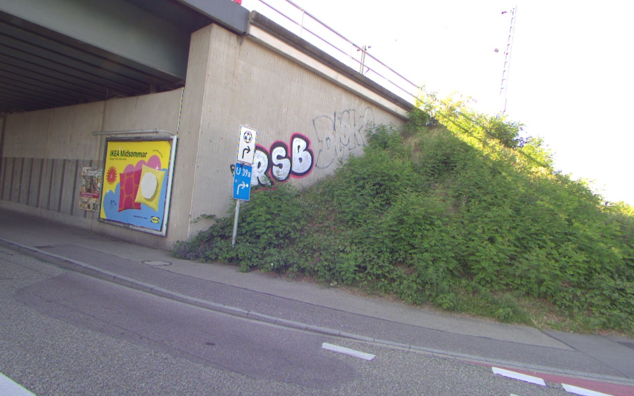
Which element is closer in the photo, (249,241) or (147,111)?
(249,241)

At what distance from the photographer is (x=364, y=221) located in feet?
34.3

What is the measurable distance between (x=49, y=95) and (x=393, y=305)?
51.7ft

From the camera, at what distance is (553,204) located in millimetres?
10619

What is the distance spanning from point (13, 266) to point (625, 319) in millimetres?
11896

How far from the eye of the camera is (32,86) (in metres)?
14.9

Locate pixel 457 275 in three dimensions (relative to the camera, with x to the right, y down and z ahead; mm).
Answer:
(3006, 1615, 8482)

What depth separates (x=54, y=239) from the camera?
35.0ft

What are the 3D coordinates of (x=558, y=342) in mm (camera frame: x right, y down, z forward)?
(4041, 2337, 6682)

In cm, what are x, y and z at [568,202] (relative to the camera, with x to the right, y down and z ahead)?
(647, 14, 1052)

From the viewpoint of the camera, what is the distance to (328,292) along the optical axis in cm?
780

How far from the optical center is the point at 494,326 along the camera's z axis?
7.13m

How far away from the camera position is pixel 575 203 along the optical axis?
10.5 meters

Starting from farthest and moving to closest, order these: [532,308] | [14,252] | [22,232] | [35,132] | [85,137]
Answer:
1. [35,132]
2. [85,137]
3. [22,232]
4. [14,252]
5. [532,308]

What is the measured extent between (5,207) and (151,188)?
12103 millimetres

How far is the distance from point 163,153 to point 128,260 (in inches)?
142

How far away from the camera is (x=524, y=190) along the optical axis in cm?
1078

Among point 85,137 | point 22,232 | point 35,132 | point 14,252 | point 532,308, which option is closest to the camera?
point 532,308

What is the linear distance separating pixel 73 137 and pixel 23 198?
4.88 metres

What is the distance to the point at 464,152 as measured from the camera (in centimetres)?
1320

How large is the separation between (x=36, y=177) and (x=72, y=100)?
3595 mm

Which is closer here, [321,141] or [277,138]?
[277,138]
